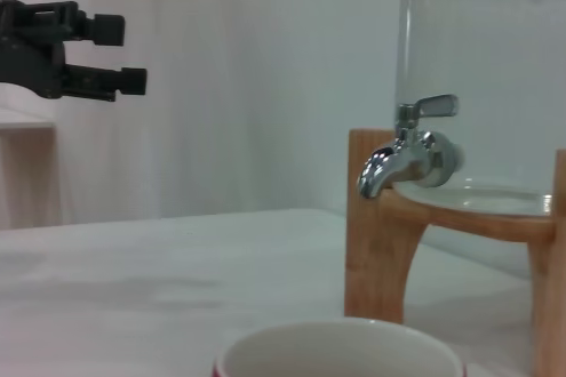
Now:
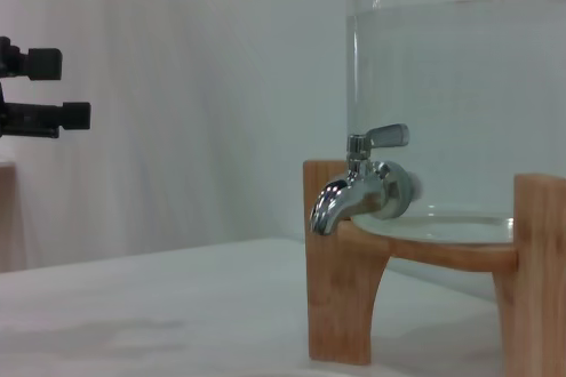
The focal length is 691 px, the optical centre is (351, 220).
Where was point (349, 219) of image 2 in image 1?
[391, 187]
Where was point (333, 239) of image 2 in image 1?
[374, 205]
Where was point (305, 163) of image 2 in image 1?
[351, 132]
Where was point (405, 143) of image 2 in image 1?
[454, 113]
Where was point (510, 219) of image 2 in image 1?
[547, 195]
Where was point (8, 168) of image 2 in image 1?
[48, 128]
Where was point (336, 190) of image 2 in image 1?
[383, 156]
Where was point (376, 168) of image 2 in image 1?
[422, 138]
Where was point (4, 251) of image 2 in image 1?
[40, 209]
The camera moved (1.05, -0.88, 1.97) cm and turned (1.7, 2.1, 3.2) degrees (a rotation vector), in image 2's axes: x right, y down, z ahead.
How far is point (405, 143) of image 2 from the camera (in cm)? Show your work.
Same point in image 1: (454, 113)
Lens distortion: small
Without the rotation = (454, 113) rotated by (-1.7, -2.1, -3.2) degrees = (422, 130)
Parallax in x = 422 − 405 = 17 px
Pixels from centre = 422 − 351 = 71 px
Depth = (focal length × move right − pixels from centre × move ahead) ÷ parallax = (691 × 1.05 − 71 × 1.97) ÷ 17 = (725.55 − 139.87) ÷ 17 = 585.68 ÷ 17 = 34.5 cm
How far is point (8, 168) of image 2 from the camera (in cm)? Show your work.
Same point in image 1: (48, 128)
Lens distortion: small
Without the rotation = (48, 128) rotated by (-1.7, -2.1, -3.2) degrees = (14, 165)
Parallax in x = 14 − 8 = 6 px, too small to triangulate
Depth ≈ 231.0 cm
